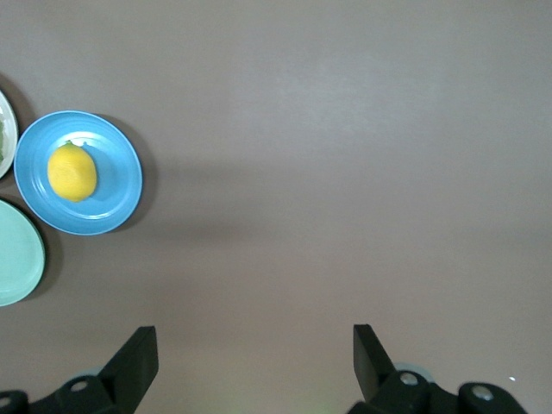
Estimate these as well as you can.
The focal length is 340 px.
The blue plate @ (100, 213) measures 19.9 centimetres across.
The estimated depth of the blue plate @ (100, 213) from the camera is 55.6 centimetres.
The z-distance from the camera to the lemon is 48.3 centimetres.
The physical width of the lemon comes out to 6.9 centimetres.
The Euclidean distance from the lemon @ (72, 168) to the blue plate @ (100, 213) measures 9.9 centimetres.
